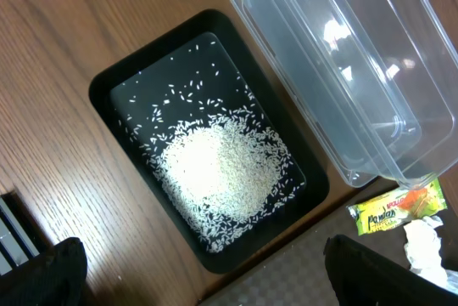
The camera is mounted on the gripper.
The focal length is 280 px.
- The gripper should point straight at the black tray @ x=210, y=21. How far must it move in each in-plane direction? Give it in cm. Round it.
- Right by 1 cm, up by 7 cm
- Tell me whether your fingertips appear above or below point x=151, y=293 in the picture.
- Above
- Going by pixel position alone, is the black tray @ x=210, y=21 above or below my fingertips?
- Above
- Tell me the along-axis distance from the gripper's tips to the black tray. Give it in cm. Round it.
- 31 cm
